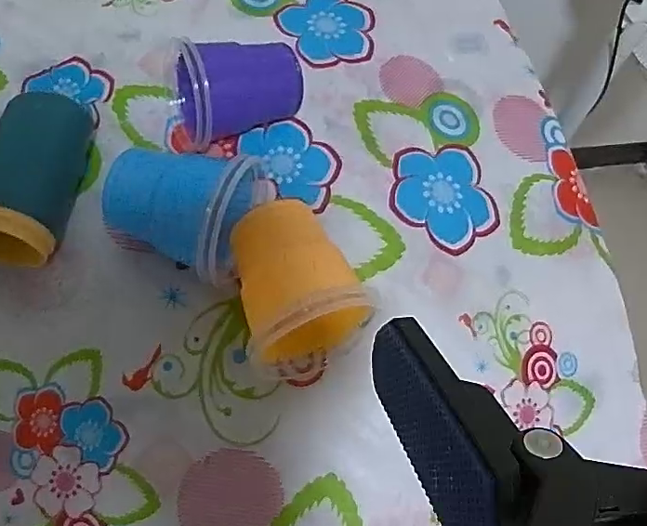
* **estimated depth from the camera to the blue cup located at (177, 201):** 11.8in
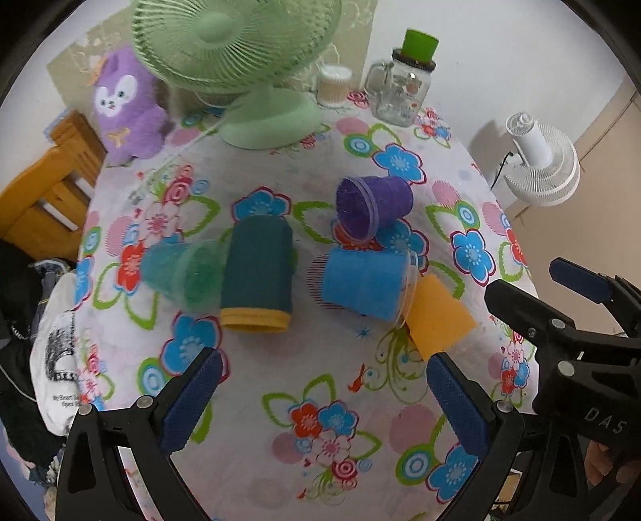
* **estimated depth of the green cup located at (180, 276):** 7.3in
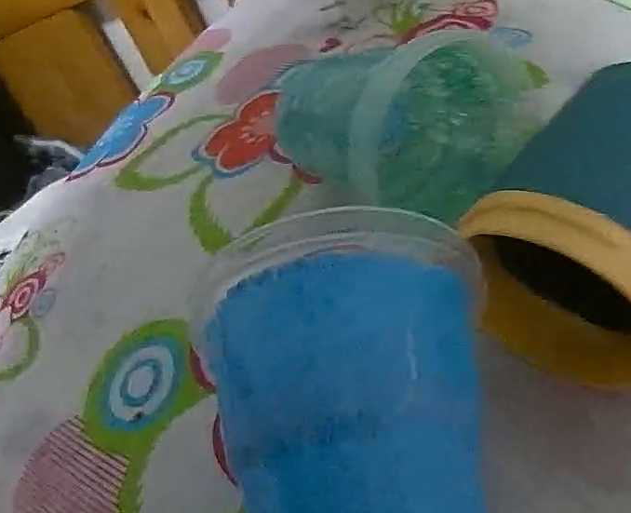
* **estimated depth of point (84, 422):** 8.1in
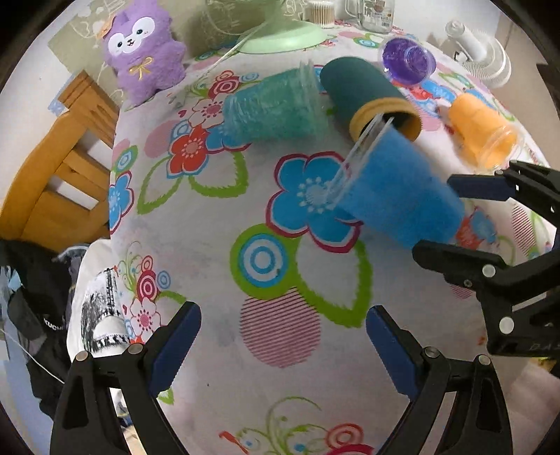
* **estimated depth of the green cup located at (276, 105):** 5.3in
